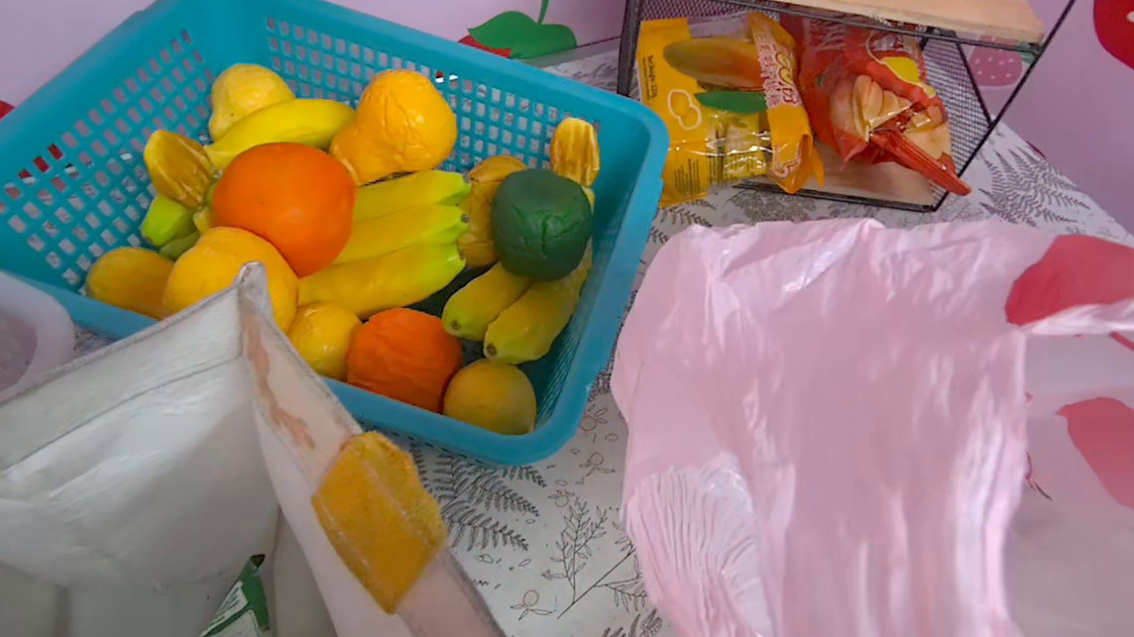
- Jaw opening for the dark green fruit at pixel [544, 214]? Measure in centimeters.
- about 6.3 cm
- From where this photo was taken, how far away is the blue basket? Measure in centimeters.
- about 38.3 cm
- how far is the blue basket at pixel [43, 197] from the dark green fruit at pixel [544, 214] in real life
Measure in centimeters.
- about 28.6 cm
